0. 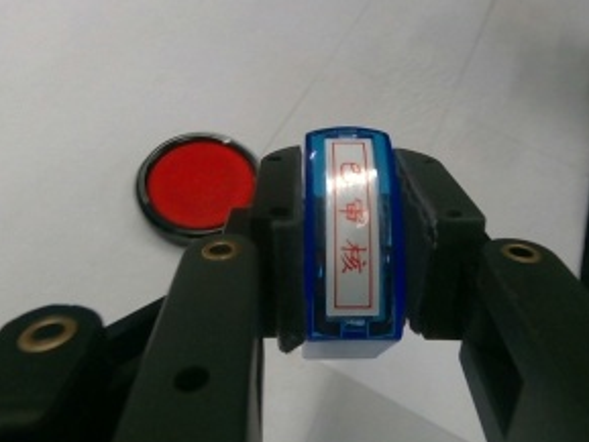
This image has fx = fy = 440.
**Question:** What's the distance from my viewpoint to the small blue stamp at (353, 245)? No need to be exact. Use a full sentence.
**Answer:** The estimated depth of the small blue stamp at (353, 245) from the camera is 4 inches.

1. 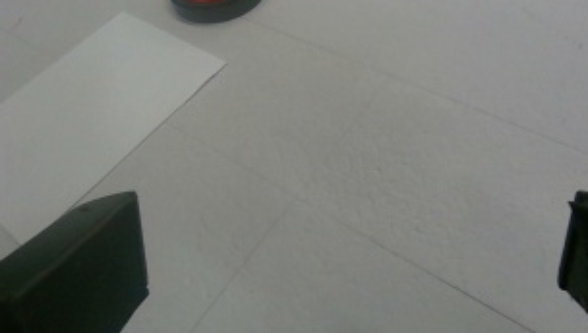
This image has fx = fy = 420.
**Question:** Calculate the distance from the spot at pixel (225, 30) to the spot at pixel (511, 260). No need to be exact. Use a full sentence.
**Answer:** The segment joining the spot at pixel (225, 30) and the spot at pixel (511, 260) has a length of 9 inches.

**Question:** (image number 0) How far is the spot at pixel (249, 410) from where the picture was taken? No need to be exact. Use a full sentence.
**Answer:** Judging by eye, the spot at pixel (249, 410) is 2 inches from the camera.

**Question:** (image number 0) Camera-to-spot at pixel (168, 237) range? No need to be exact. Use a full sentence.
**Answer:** The spot at pixel (168, 237) lies at roughly 9 inches from the camera.

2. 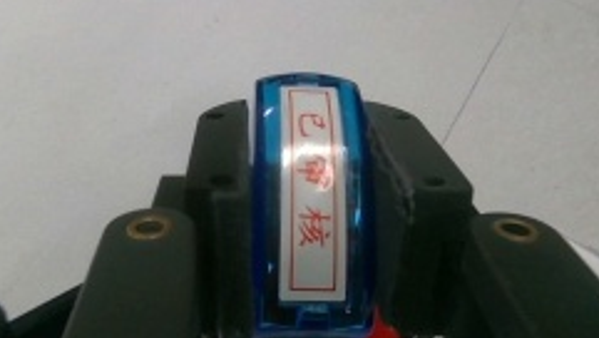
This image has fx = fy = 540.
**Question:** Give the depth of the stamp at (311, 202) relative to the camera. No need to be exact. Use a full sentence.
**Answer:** The stamp at (311, 202) sits 4 inches from the camera.

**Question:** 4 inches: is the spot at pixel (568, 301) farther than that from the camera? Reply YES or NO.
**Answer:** NO

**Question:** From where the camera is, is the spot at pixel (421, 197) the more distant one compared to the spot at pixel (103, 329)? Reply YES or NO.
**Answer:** YES

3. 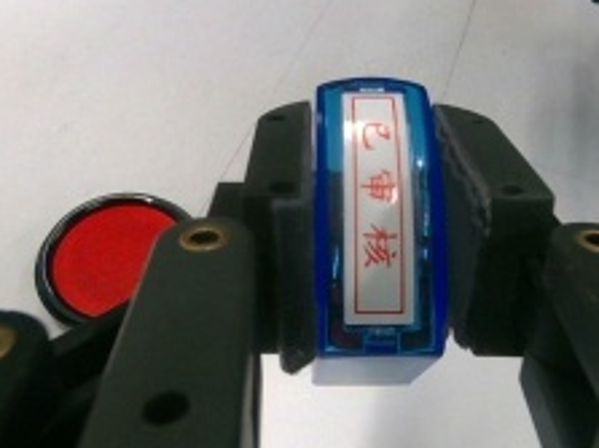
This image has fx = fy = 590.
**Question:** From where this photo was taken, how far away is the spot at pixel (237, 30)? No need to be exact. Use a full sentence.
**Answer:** From the viewpoint of this photo, the spot at pixel (237, 30) is 14 inches away.

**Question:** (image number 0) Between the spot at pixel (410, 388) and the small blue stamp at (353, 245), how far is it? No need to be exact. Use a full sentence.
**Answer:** The straight-line distance between the small blue stamp at (353, 245) and the spot at pixel (410, 388) is 6 inches.

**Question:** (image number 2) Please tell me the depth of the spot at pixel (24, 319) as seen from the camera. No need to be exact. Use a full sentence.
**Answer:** The spot at pixel (24, 319) sits 3 inches from the camera.

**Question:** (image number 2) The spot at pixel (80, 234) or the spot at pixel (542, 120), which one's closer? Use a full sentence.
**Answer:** For the spot at pixel (542, 120) versus the spot at pixel (80, 234), closer to the camera is the spot at pixel (80, 234).

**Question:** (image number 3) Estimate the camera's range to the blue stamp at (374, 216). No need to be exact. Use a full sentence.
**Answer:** The blue stamp at (374, 216) has a depth from the camera of 4 inches.

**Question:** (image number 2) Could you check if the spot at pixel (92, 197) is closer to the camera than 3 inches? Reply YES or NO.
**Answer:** NO

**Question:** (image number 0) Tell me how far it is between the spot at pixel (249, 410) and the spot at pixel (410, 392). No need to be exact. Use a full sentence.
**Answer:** In the real scene, the spot at pixel (249, 410) and the spot at pixel (410, 392) are separated by 7 inches, point to point.

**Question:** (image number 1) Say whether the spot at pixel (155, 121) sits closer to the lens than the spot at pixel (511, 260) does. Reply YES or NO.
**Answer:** NO

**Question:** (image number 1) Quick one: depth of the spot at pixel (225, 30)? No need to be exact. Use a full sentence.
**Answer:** From the lens, the spot at pixel (225, 30) is about 11 inches away.

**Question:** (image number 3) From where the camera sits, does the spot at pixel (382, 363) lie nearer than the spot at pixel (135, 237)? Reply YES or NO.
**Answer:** YES

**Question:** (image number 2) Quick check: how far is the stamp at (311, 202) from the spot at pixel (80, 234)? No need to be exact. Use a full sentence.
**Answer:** A straight line from the stamp at (311, 202) to the spot at pixel (80, 234) would be 3 inches long.

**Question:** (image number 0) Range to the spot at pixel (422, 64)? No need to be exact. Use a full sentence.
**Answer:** Seen from the camera, the spot at pixel (422, 64) lies at a depth of 13 inches.

